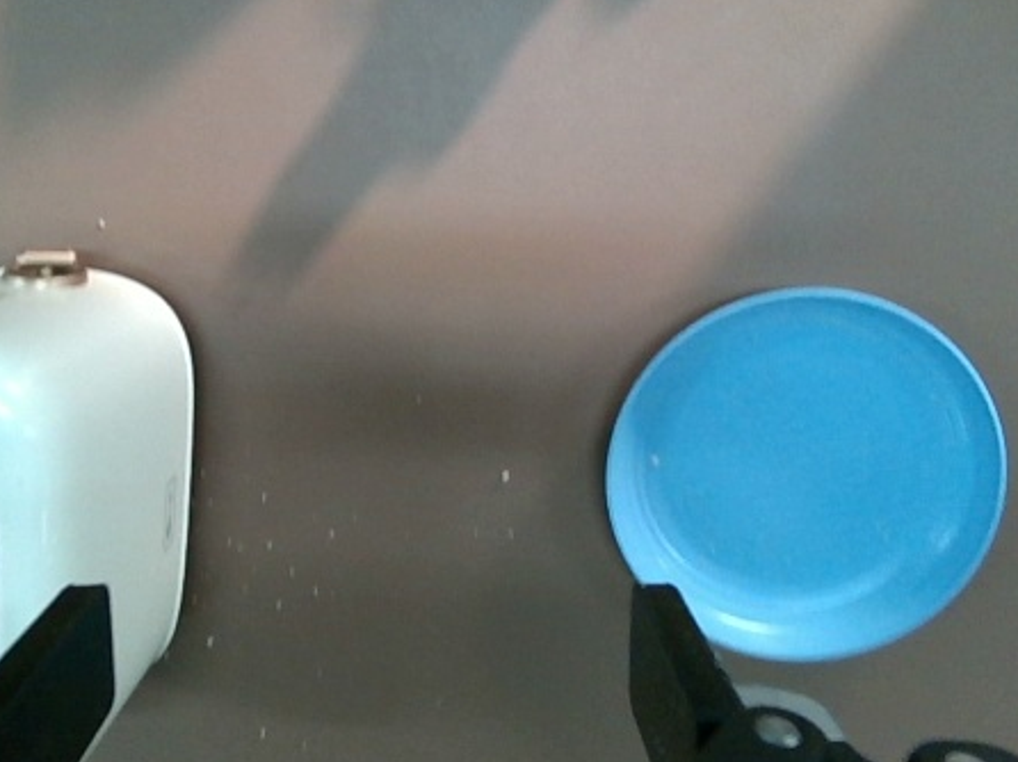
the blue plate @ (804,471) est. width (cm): 20
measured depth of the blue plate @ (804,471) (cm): 47
